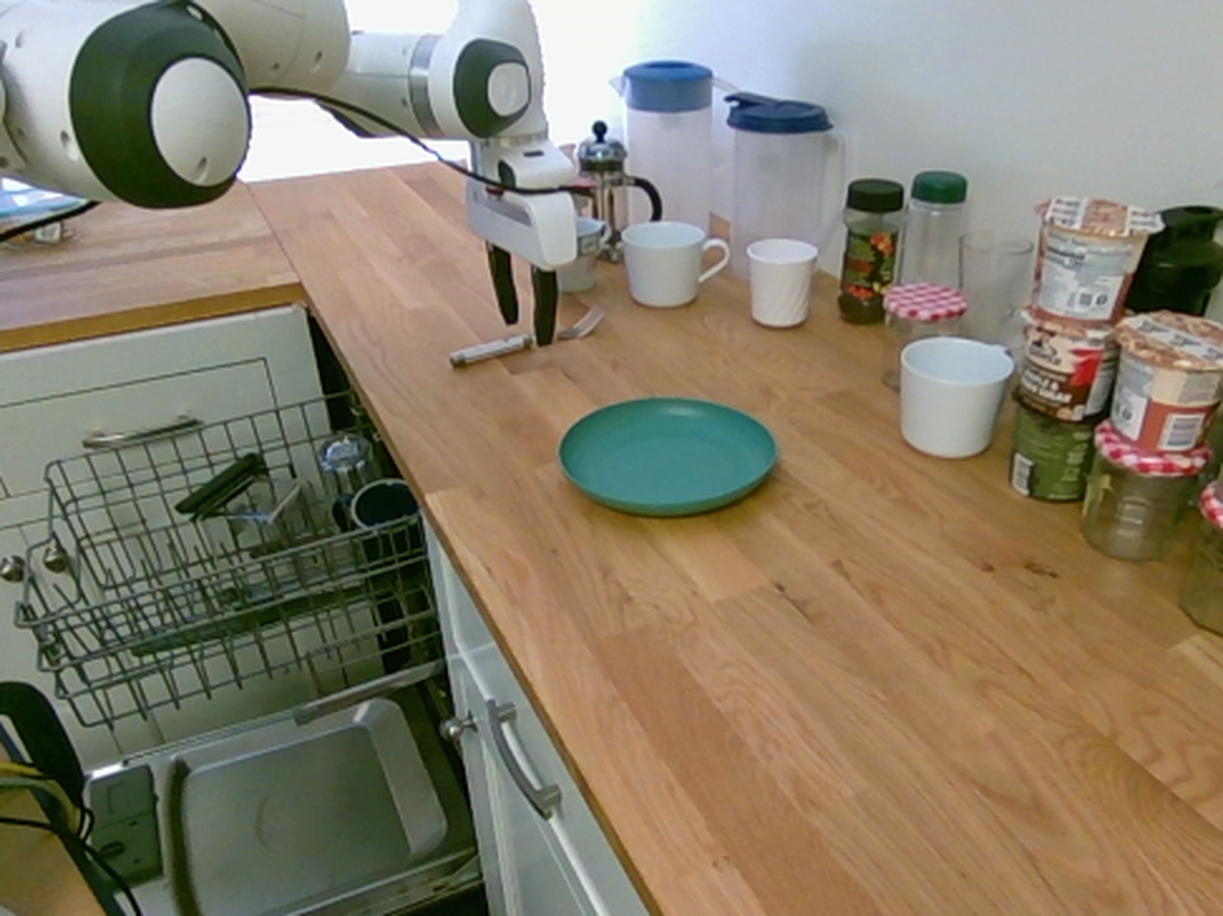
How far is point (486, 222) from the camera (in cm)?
108.3
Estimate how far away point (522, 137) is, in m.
0.971
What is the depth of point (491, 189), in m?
1.016
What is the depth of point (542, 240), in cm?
97.0
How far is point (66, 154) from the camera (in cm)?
53.2
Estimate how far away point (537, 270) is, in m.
1.022
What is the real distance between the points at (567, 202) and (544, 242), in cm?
4.7
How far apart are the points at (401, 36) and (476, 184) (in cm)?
20.5
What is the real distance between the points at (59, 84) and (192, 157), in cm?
6.8
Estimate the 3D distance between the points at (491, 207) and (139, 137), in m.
0.562
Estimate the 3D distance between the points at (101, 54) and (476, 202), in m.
0.600
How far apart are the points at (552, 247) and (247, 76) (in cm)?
36.3
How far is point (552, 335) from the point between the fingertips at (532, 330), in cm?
4.9
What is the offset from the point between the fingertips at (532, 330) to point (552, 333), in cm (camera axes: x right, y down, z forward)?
2.9, 1.0, -3.9
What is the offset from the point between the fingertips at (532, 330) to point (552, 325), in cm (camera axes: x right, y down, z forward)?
3.0, 0.3, -4.5
